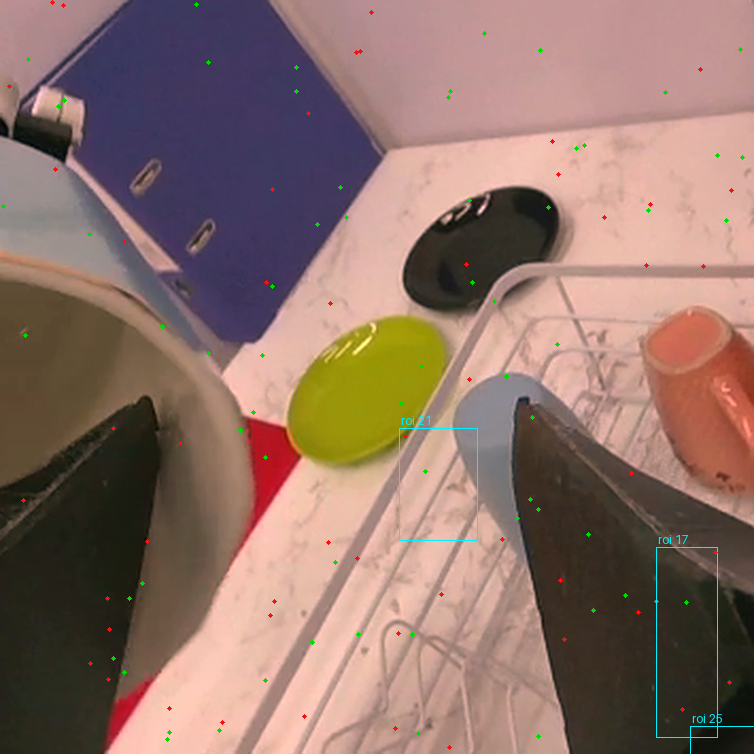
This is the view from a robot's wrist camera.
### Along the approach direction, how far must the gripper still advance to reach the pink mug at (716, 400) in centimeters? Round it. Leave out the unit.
15

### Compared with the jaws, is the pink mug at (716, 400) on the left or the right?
right

